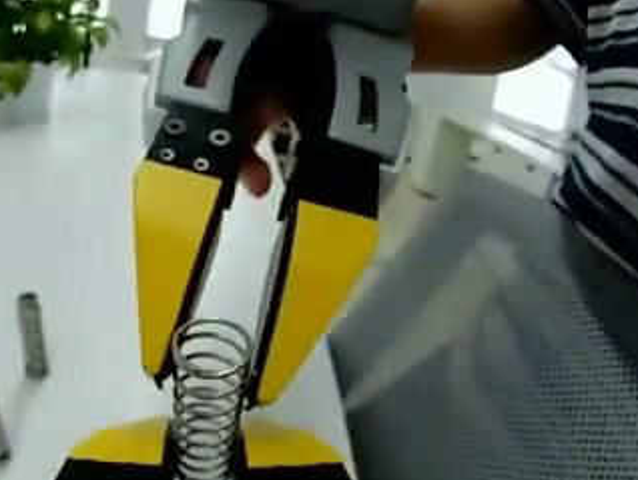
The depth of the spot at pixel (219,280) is 36.3 cm.
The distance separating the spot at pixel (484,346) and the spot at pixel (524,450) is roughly 7.6 cm.
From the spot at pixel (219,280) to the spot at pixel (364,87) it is 26.5 cm.
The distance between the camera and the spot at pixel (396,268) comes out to 31.1 cm.
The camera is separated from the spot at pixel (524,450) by 19.0 cm.
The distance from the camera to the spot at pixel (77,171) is 50.8 cm.
